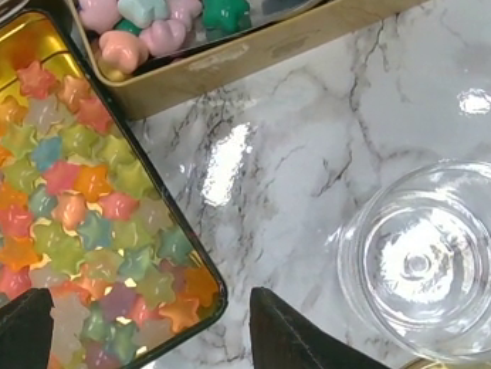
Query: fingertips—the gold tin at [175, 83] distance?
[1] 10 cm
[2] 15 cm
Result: [2] 15 cm
